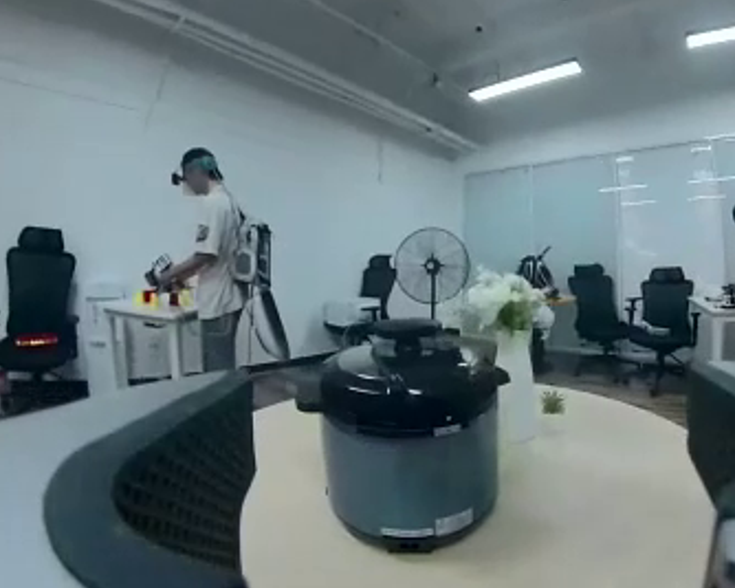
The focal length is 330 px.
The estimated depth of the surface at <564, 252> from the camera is 11.6 ft.
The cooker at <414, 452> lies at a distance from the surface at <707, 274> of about 12.6 ft.
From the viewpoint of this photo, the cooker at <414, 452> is 1.2 ft away.
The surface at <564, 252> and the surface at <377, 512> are 13.1 ft apart.
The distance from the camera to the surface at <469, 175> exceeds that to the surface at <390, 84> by 2.8 ft.
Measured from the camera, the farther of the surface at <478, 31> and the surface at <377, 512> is the surface at <478, 31>.
